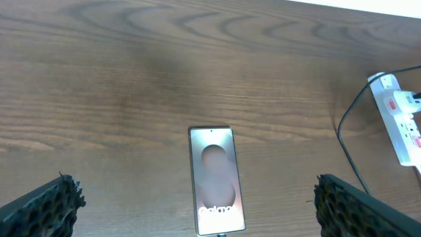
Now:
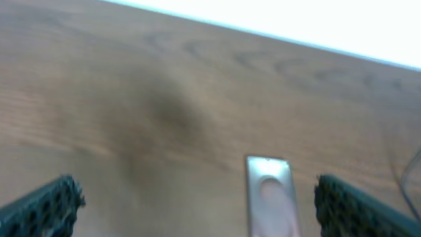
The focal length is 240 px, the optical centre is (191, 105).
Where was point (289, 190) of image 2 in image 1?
[231, 155]
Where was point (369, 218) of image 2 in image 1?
on the gripper
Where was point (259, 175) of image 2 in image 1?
[202, 145]
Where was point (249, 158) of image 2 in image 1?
[192, 131]
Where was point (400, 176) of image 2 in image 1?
[337, 124]
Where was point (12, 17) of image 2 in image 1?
out of view
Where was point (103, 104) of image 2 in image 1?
[30, 94]
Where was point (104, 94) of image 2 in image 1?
[29, 83]
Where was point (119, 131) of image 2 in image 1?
[51, 122]
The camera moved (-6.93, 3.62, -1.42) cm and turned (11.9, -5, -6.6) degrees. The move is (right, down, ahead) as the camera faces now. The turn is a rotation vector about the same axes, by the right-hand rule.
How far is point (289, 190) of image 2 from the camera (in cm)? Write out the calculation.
In image 1: (231, 155)
Lens distortion: small
With the camera's turn undone = (231, 155) rotated by (-11.9, 5, 6.6) degrees = (247, 218)
Disparity in x = 247 - 289 = -42 px
Pixels from centre = 247 - 191 = 56 px
Depth = (focal length * move right - pixels from centre * move ahead) / disparity = (240 * (-6.93) - 56 * (-1.42)) / (-42) = (-1663.2 - (-79.52)) / (-42) = -1583.68 / (-42) = 37.7 cm
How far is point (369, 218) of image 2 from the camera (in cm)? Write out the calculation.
In image 1: it moves with the camera, so can't triangulate
Estimated depth ≈ 7.2 cm
